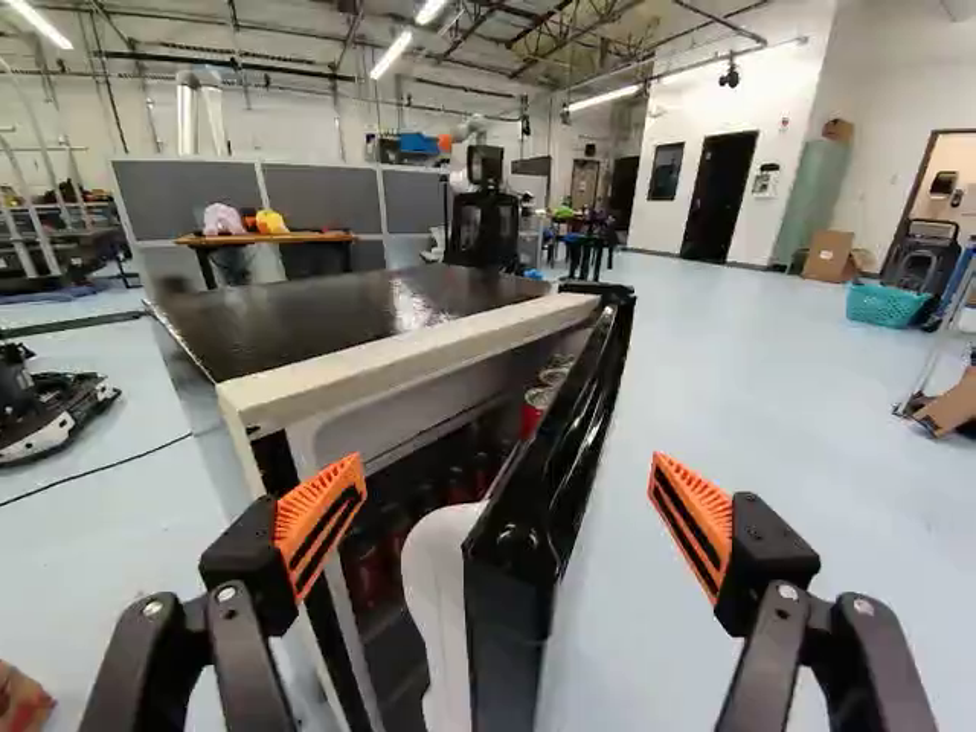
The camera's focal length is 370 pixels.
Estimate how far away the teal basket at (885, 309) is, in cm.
311.9
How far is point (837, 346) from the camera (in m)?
2.74
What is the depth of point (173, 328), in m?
0.33
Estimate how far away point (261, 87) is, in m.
5.35
